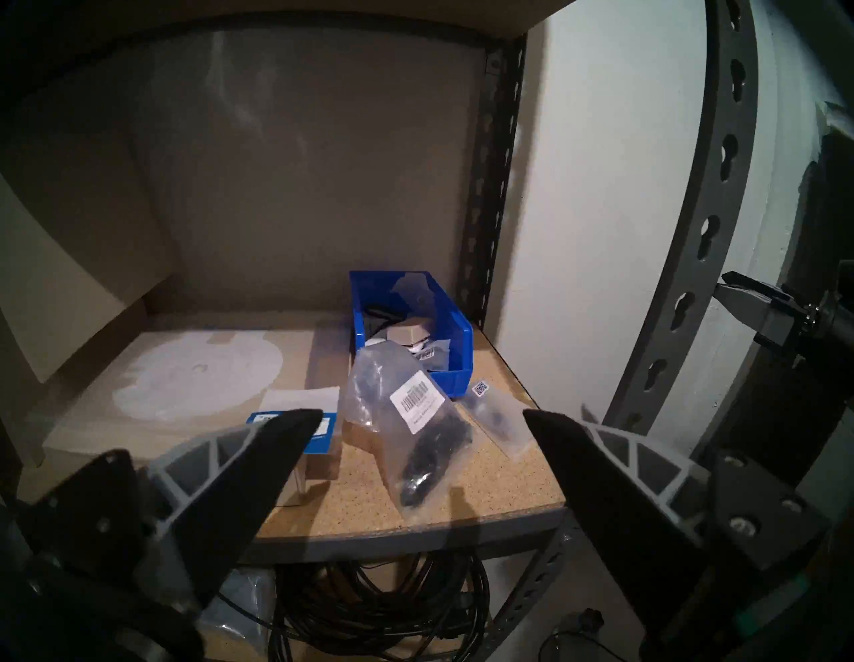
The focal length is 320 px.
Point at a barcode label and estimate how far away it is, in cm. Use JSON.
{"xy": [416, 429], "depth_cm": 21.3}
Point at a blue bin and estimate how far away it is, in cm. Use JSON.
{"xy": [454, 370], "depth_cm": 31.4}
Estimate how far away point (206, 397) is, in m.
0.21
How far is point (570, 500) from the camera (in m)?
0.09
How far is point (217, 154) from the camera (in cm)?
34.4
